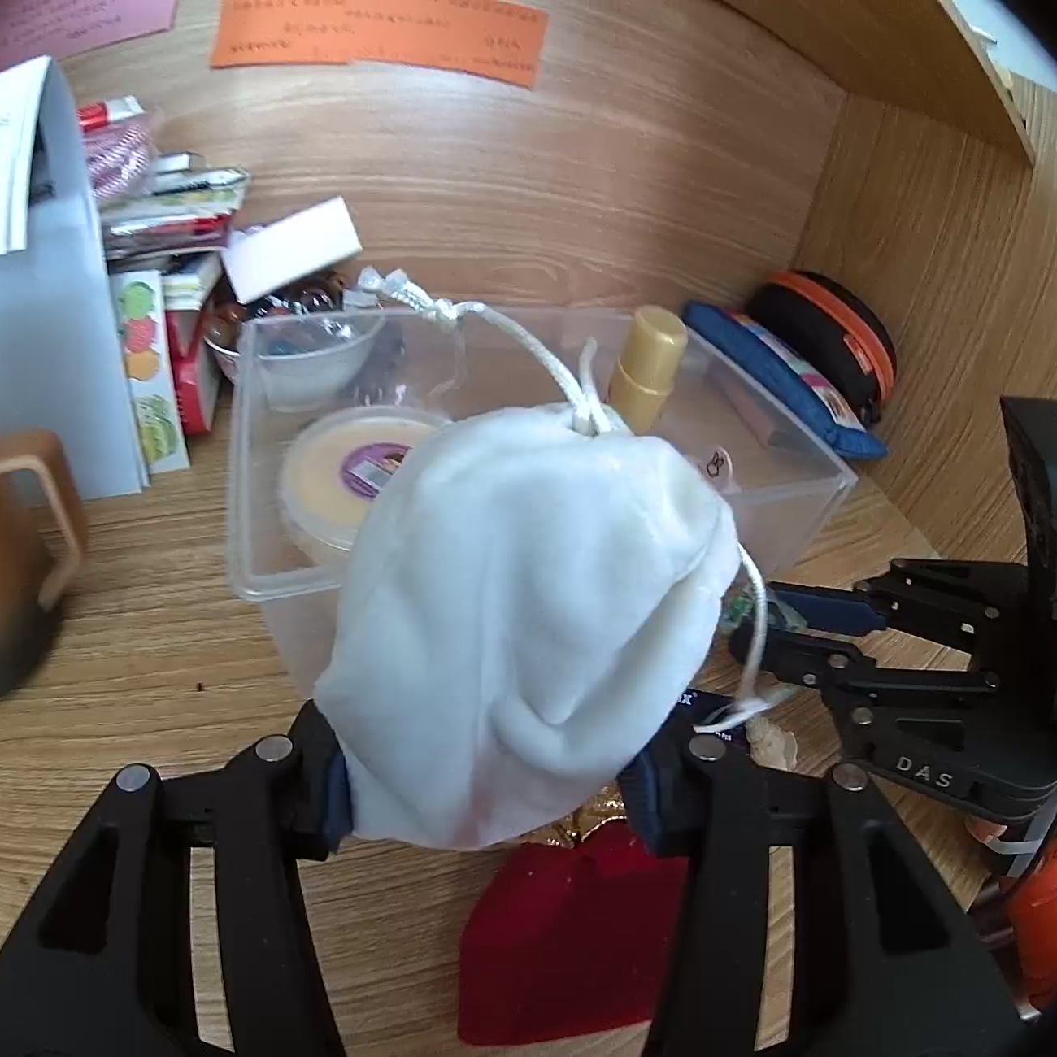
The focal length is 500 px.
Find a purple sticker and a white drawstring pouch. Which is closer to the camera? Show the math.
Purple sticker: at (368, 467), depth ≈ 15.5 cm
White drawstring pouch: at (540, 574), depth ≈ 7.1 cm
Compare the depths: 7.1 < 15.5
Closer to the camera: white drawstring pouch
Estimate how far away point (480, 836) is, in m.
0.08
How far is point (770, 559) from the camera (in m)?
0.23
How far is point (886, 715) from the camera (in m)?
0.11
